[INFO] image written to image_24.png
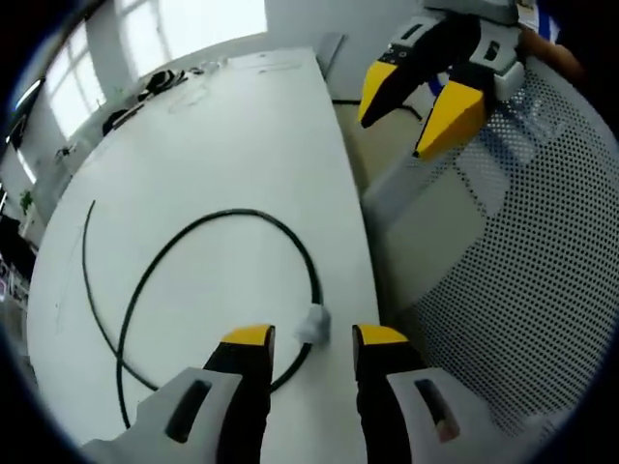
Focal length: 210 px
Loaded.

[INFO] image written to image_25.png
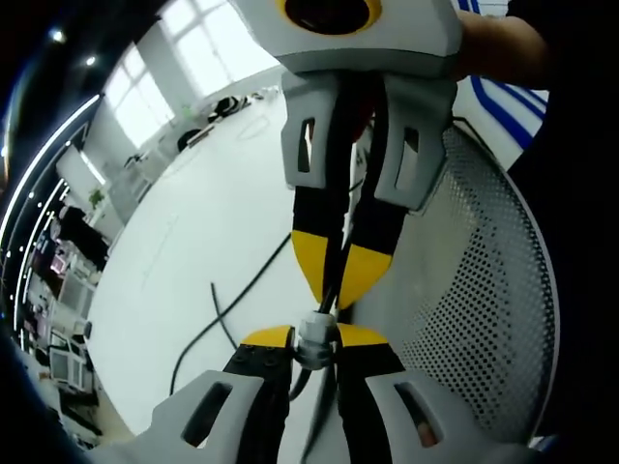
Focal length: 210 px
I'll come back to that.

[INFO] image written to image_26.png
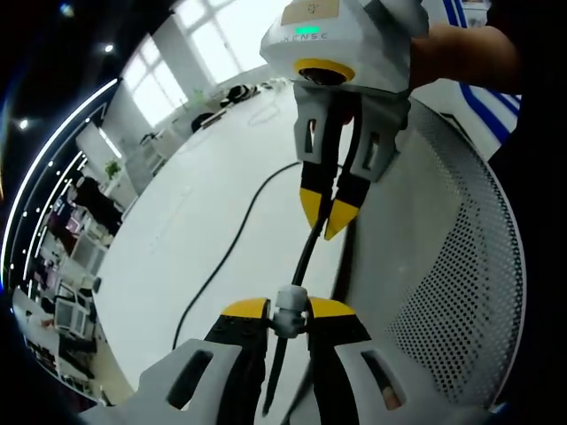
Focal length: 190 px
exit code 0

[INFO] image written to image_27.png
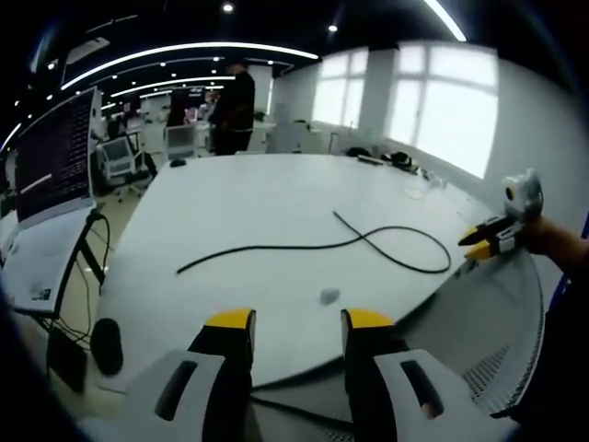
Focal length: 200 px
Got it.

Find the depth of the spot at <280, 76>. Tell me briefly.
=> Close to 480.2 cm.
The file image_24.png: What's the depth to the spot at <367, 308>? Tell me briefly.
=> About 16.4 cm from the camera.
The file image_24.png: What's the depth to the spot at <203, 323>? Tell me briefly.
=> 15.8 cm from the camera.
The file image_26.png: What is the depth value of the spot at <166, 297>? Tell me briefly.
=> 37.4 cm, roughly.
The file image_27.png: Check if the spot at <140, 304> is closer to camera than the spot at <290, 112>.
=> yes
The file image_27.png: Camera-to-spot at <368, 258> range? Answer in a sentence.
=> The camera is 43.7 cm from the spot at <368, 258>.
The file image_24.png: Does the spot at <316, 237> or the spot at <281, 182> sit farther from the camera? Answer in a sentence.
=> The spot at <281, 182>, it's more distant.
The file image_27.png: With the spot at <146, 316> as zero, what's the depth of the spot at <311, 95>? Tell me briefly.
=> 371.2 cm more distance.
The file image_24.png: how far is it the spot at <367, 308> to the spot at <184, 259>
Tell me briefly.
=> Just about 19.5 cm.
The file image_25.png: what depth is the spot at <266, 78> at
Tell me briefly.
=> 177.3 cm, roughly.
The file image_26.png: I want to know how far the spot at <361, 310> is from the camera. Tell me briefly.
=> About 23.8 cm.
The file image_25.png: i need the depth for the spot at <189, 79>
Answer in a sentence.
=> The camera is 172.1 cm from the spot at <189, 79>.
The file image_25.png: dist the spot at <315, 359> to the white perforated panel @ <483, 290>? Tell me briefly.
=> Somewhere around 28.7 cm.
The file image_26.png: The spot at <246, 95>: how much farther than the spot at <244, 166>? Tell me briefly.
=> Something like 66.6 cm.
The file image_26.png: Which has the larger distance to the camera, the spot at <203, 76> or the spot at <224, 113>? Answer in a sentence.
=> It's the spot at <203, 76>.
